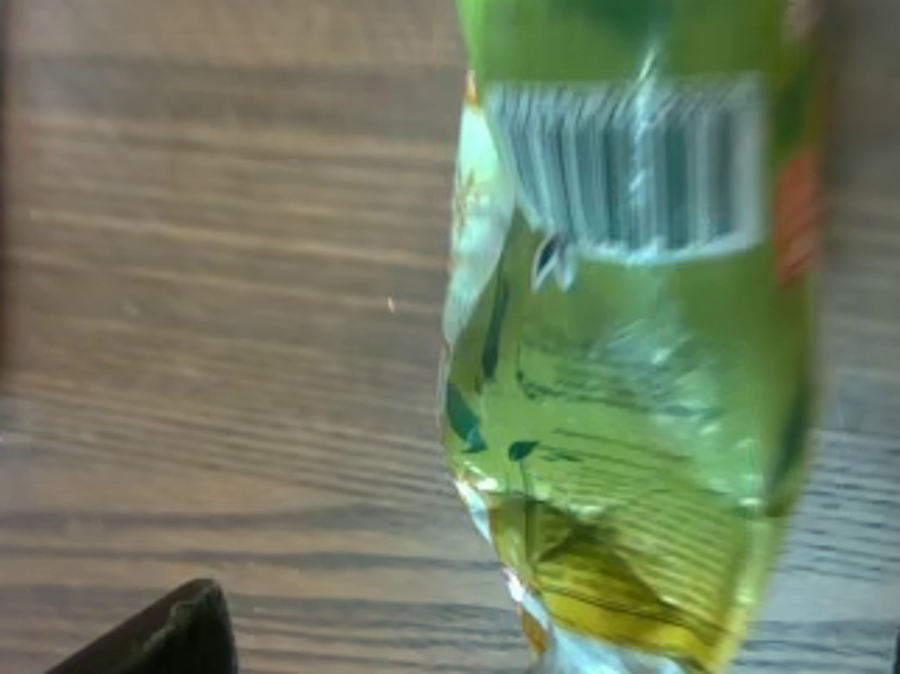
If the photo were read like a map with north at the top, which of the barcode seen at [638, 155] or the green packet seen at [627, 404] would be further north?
The barcode.
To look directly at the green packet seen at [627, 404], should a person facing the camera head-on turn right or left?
Left.
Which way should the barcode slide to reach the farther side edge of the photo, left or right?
Left.
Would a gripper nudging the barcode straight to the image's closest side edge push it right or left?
Right.
